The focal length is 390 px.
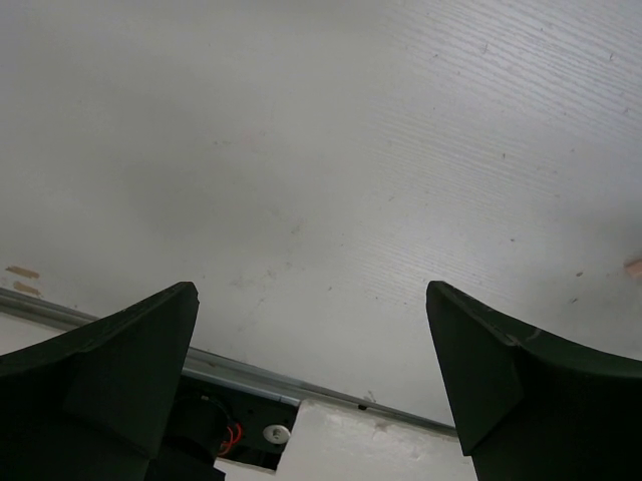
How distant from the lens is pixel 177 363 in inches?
5.18

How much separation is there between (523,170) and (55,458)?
33.0cm

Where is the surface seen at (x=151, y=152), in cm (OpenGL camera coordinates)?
(-14.2, 7.7, -32.2)

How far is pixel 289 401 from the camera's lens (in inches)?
16.59

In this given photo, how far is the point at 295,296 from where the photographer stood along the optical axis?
1.210ft

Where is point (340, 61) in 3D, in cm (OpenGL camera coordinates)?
(1.2, 13.5, -28.6)

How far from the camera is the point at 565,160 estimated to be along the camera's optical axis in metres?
0.30

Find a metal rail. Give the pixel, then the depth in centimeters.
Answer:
(301, 386), 41.4 centimeters

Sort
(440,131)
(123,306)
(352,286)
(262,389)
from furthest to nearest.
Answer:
(262,389) > (123,306) > (352,286) > (440,131)

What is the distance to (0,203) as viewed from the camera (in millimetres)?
349

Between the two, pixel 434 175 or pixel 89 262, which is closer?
pixel 434 175

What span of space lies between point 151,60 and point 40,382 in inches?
11.36

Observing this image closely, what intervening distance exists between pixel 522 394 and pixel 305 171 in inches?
10.39

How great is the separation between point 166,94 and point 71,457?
28.5cm

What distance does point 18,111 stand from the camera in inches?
12.39

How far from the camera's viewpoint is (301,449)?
44.7 cm

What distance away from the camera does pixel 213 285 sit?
0.37 metres
